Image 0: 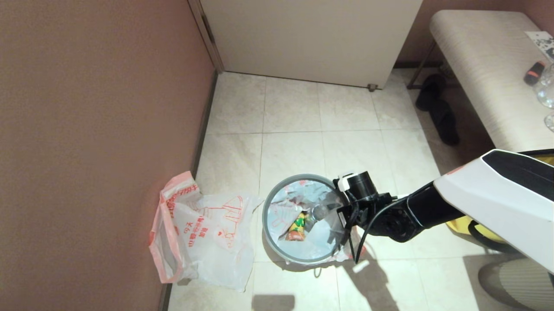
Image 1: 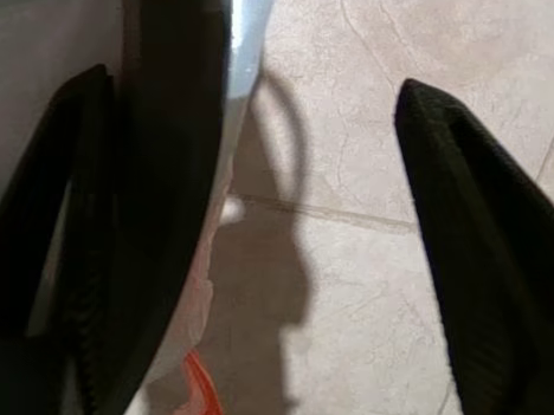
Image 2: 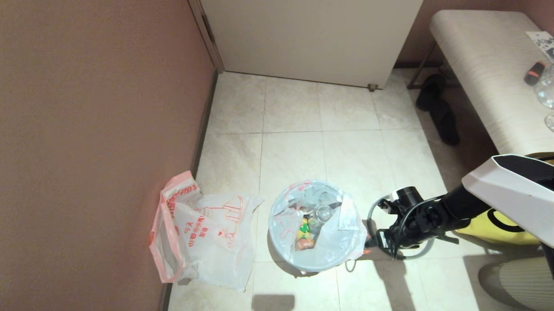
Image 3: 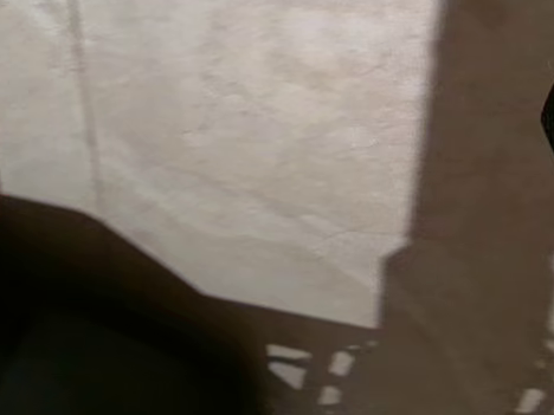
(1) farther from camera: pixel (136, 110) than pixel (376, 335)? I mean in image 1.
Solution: No
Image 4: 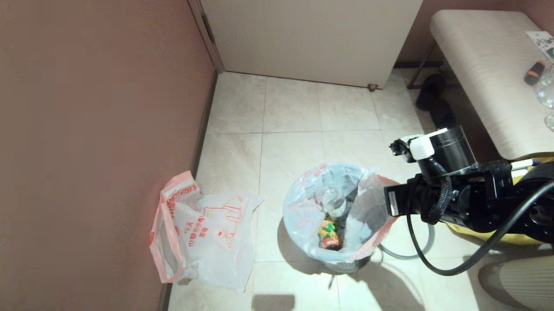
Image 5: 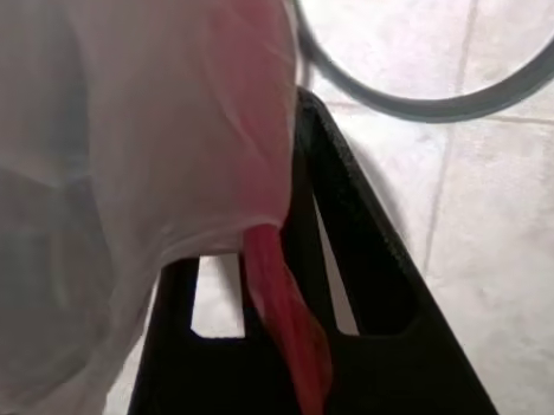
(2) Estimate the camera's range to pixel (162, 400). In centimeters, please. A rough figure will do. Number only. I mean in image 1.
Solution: 49
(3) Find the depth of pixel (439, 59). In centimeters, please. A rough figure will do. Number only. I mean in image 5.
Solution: 59
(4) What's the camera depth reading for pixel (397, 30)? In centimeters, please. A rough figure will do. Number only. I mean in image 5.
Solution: 58
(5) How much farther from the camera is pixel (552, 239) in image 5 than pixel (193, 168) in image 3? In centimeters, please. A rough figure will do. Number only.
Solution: 23
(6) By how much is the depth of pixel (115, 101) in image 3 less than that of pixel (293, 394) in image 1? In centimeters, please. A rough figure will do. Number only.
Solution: 11
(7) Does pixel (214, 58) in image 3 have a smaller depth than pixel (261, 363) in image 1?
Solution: Yes
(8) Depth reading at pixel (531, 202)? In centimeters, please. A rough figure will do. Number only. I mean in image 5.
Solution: 65
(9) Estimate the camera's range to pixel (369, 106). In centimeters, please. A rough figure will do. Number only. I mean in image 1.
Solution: 44
